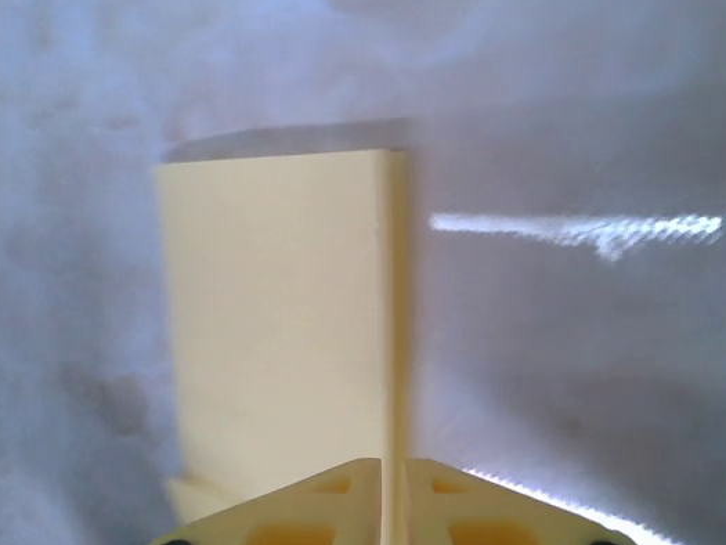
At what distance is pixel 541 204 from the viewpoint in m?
0.096

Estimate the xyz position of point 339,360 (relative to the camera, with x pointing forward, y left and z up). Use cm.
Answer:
(13.2, 0.6, -2.1)

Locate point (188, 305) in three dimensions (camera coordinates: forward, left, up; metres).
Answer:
(0.172, 0.054, -0.010)

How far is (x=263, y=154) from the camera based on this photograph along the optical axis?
5.60 inches

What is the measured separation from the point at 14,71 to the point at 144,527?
19.7 cm

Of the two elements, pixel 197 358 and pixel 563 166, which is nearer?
pixel 563 166

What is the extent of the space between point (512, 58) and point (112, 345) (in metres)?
0.179

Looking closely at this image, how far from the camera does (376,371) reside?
0.124m

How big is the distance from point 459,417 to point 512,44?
73 millimetres

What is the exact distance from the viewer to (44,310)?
24.9 centimetres

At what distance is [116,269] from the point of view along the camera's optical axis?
20.0cm

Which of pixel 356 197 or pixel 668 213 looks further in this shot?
pixel 356 197

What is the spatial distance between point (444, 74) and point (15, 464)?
318mm

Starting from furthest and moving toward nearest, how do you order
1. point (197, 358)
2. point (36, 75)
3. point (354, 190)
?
point (36, 75), point (197, 358), point (354, 190)

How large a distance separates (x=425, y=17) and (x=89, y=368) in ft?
0.636

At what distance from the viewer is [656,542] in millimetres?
90

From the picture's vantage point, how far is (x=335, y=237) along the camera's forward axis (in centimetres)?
12.7

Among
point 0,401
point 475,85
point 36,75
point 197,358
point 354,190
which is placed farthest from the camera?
point 0,401

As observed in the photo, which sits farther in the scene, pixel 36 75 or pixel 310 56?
pixel 36 75

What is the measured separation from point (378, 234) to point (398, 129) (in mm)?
23

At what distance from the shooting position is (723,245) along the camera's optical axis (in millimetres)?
79

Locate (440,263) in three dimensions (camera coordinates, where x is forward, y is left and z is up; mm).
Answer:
(111, -16, 2)

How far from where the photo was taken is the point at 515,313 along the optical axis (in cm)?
10.2
